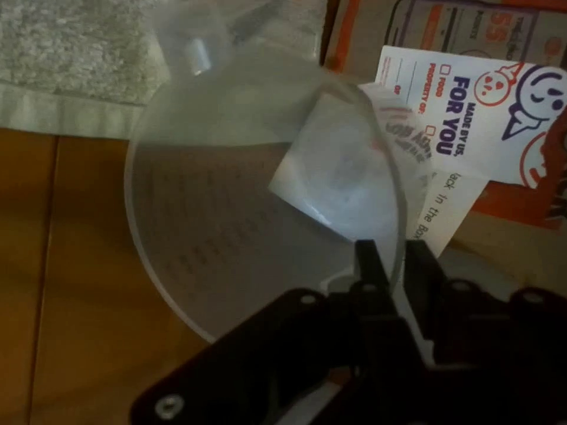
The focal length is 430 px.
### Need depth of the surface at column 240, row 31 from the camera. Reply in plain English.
From the lens, the surface at column 240, row 31 is about 22.0 centimetres away.

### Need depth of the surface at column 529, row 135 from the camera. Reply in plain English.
From the lens, the surface at column 529, row 135 is about 25.2 centimetres away.

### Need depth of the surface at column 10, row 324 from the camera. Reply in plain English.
From the lens, the surface at column 10, row 324 is about 16.3 centimetres away.

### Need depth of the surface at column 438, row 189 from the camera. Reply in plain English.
From the lens, the surface at column 438, row 189 is about 27.6 centimetres away.

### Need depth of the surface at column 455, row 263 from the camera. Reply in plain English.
From the lens, the surface at column 455, row 263 is about 27.4 centimetres away.

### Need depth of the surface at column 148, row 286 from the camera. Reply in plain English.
From the lens, the surface at column 148, row 286 is about 20.8 centimetres away.

